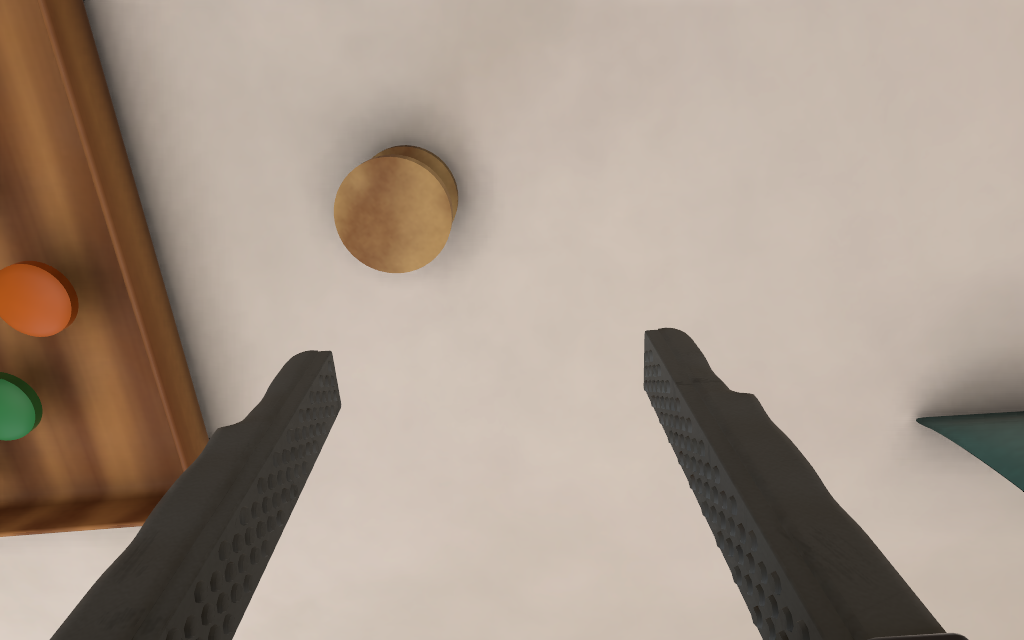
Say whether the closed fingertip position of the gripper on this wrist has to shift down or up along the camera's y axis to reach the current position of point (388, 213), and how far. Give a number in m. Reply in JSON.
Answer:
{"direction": "up", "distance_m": 0.063}

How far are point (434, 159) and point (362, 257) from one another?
0.070 m

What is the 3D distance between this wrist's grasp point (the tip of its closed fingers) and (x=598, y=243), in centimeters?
21.4

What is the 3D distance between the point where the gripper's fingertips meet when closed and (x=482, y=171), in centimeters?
20.6

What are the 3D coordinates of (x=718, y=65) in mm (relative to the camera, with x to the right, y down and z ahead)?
(108, -134, 333)

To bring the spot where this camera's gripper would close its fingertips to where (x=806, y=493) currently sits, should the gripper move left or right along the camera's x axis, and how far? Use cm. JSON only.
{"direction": "right", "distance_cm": 5.1}

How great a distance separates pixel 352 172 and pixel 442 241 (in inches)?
2.06

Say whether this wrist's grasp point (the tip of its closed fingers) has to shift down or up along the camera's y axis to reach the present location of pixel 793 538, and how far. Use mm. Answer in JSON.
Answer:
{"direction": "down", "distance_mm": 18}

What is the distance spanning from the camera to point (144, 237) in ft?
1.143

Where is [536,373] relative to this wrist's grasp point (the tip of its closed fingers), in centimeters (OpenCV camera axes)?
(2.1, 2.0, 22.7)

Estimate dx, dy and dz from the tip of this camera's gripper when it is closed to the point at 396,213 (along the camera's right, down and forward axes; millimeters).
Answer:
(-49, -63, 133)

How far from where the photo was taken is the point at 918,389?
404mm

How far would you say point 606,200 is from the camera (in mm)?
357

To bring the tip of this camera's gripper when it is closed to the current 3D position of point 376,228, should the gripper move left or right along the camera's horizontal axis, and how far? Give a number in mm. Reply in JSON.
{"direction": "left", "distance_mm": 59}

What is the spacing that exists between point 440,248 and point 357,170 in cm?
5.3

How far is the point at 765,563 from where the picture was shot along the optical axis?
0.091m

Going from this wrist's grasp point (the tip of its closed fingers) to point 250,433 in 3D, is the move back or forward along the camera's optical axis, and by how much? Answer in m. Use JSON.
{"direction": "back", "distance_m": 0.043}

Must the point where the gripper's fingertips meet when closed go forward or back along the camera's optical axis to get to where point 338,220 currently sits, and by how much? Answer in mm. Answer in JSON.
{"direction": "forward", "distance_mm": 135}

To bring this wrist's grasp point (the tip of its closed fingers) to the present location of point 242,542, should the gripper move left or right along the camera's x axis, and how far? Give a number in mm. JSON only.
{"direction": "left", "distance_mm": 38}

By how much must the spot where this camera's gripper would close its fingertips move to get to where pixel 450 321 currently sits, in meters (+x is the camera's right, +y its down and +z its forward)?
(-0.031, -0.012, 0.214)
